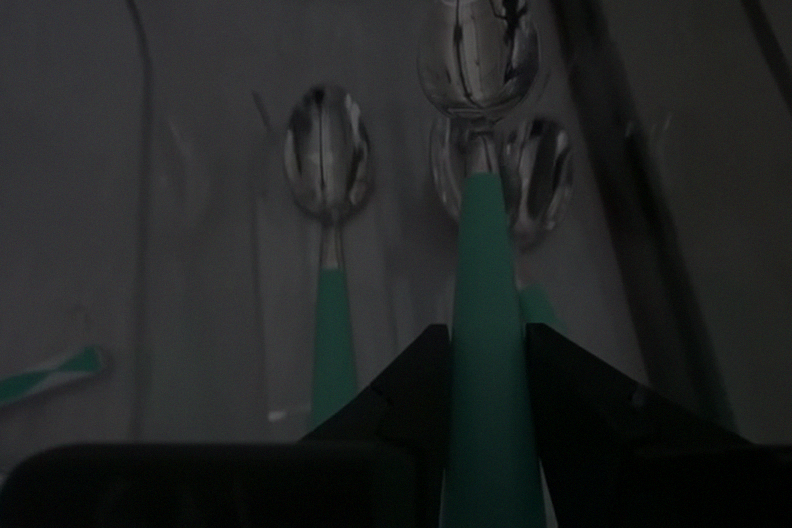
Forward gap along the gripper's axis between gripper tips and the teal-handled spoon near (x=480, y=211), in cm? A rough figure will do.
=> 2
